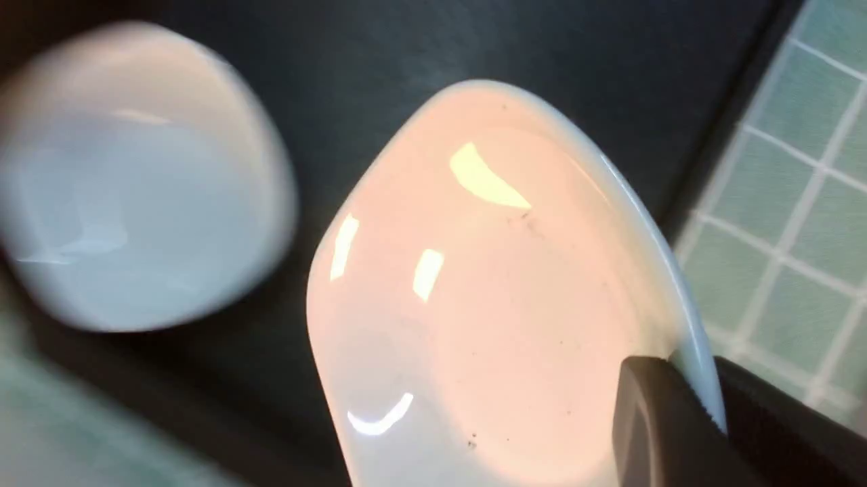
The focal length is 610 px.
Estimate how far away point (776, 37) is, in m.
0.297
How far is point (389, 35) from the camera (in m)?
0.311
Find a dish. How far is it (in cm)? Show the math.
Pixel: (149, 203)
Endpoints: (76, 38), (194, 318)
Span in the image = sqrt((194 - 76)^2 + (318 - 38)^2) = 304 px
Physical span: about 15.2 cm
Distance = focal length * physical span / span in the image = 610 * 15.2 / 304 = 30.5 cm
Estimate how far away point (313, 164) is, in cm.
31.2
